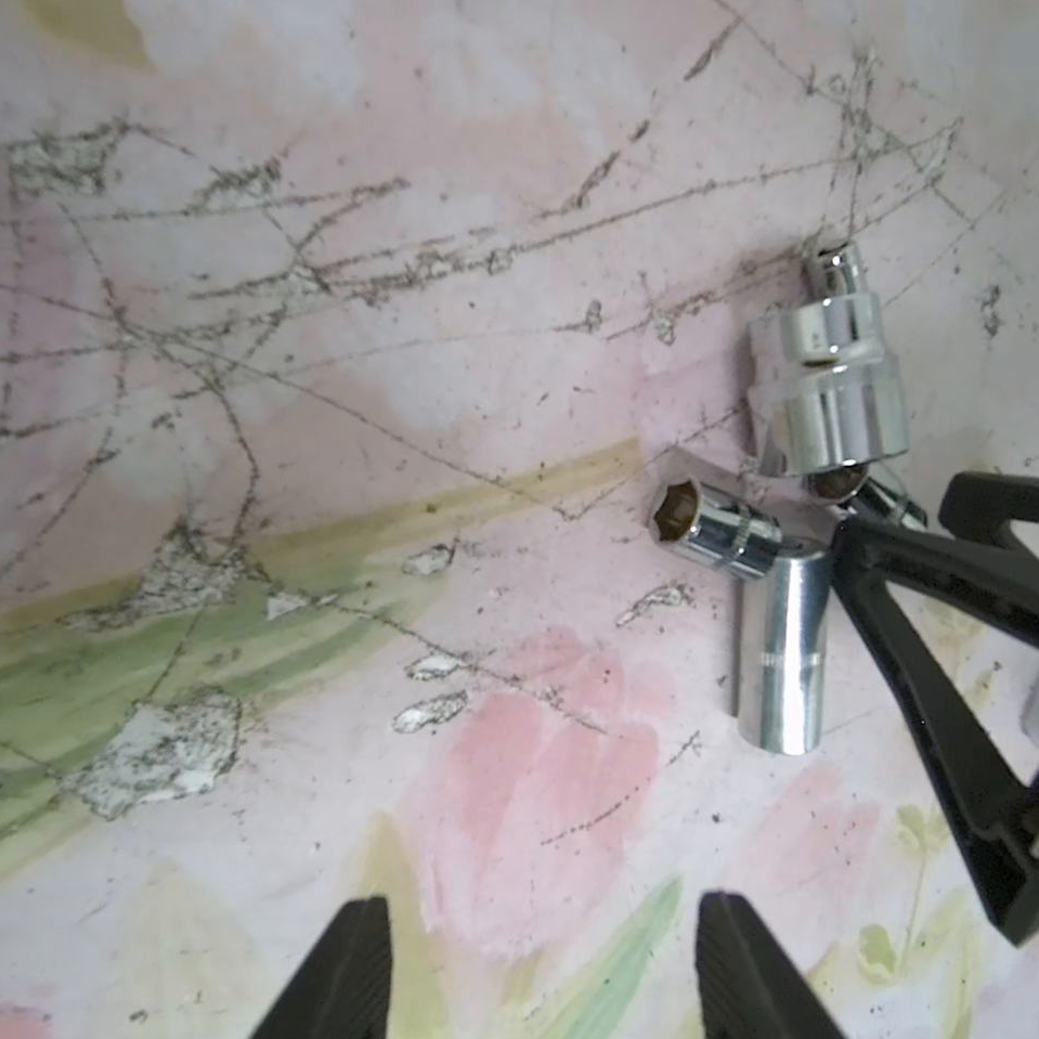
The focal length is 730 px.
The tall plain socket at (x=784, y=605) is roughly 0.8 inches across.
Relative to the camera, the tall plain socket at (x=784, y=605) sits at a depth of 6.5 inches.
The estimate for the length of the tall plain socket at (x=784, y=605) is 1.9 inches.
